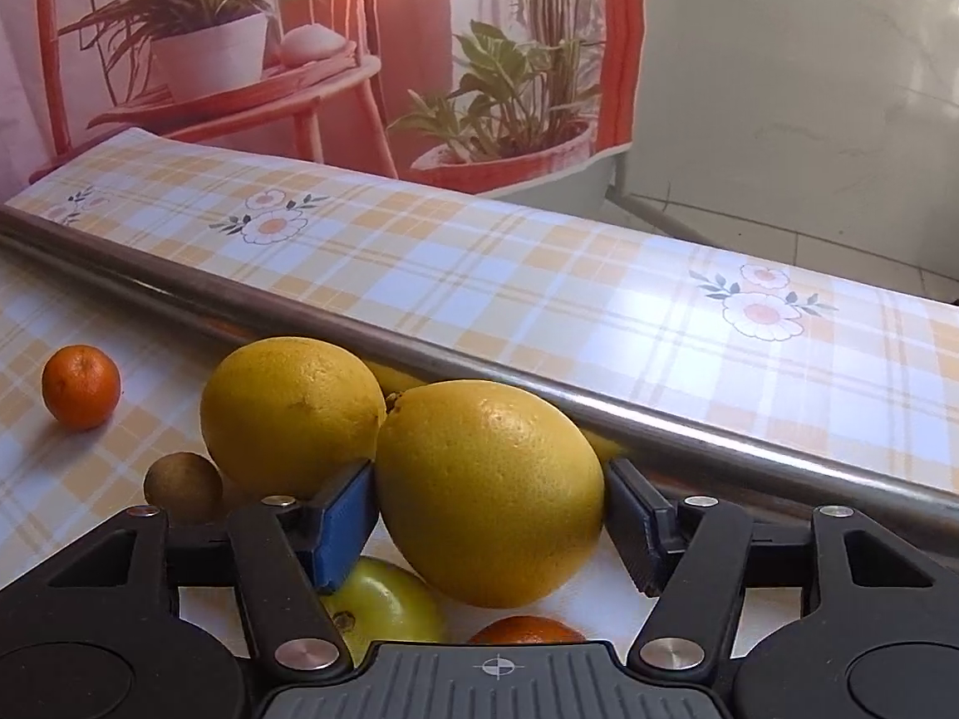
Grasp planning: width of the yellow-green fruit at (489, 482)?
4.4 cm
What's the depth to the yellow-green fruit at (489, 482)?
10.8 cm
